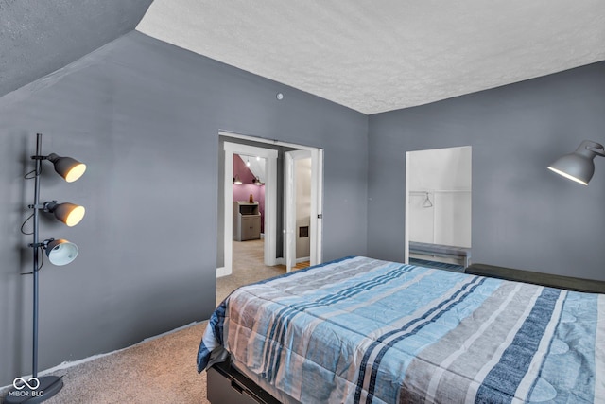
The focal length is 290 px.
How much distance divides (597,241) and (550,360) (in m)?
2.75

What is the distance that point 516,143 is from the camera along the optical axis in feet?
10.9

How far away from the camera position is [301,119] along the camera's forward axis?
3.69 meters

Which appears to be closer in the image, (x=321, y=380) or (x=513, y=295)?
(x=321, y=380)

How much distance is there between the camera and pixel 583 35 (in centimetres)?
236

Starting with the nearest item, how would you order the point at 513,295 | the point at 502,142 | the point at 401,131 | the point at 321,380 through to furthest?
the point at 321,380, the point at 513,295, the point at 502,142, the point at 401,131

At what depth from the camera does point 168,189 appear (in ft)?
8.40

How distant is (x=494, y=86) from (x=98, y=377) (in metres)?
4.67

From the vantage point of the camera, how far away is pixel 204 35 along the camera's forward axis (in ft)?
7.88

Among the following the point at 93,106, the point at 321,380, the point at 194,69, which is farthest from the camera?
the point at 194,69

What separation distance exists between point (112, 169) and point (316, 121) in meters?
2.46

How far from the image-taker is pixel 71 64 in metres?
2.07

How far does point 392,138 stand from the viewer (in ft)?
14.4

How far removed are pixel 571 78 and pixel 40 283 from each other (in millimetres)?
4993

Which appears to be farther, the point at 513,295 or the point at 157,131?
the point at 157,131

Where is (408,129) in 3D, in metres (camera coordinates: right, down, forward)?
(1.53, -1.05, 4.21)

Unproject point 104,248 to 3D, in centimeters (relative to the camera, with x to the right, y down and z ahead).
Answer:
(-151, 35, 222)

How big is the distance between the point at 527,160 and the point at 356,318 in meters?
3.14

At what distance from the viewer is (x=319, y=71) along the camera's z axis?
10.2ft

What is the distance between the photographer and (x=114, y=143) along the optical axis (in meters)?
2.27

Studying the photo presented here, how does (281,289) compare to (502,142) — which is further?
(502,142)

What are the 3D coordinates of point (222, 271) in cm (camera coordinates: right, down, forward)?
(-128, 110, 467)

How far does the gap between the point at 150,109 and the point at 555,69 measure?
3952 millimetres
